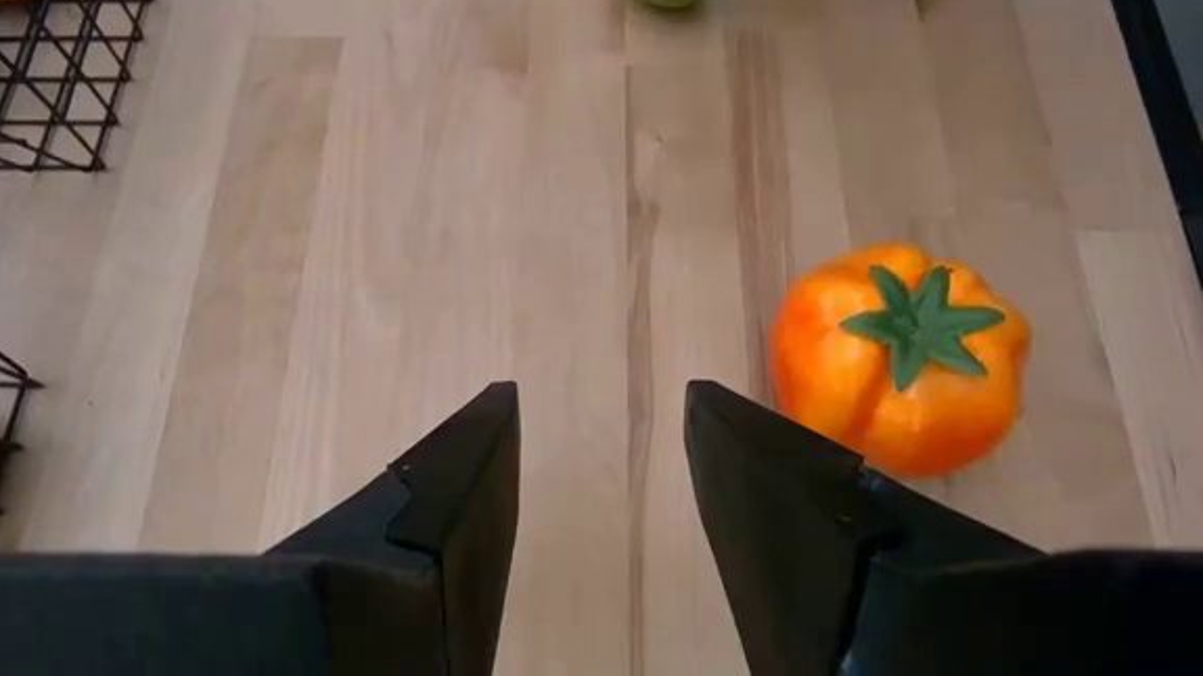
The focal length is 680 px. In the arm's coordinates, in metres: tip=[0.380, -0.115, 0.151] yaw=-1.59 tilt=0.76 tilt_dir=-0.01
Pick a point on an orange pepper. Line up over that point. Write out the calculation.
Orange pepper: at (898, 340)
Spot straight below the gripper: (572, 522)
Error right in the picture ≈ 0.099 m
Error up in the picture ≈ 0.046 m
Picture right, in the arm's axes = (cos(yaw), sin(yaw)) = (cos(-1.59), sin(-1.59)) = (-0.019, -1.000)
Picture up, in the arm's axes = (-sin(yaw), cos(yaw)) = (1.000, -0.019)
Move = error right × picture right + error up × picture up = 0.099 × (-0.019, -1.000) + 0.046 × (1.000, -0.019) = (0.044, -0.100) m
Goal = tip + move = (0.380, -0.115) + (0.044, -0.100) = (0.424, -0.215) m
Distance to move = √(0.044² + (-0.100)²) = 0.109 m
Lined up to begin with (within 0.02 m)? 0.109 ≥ 0.02, so no
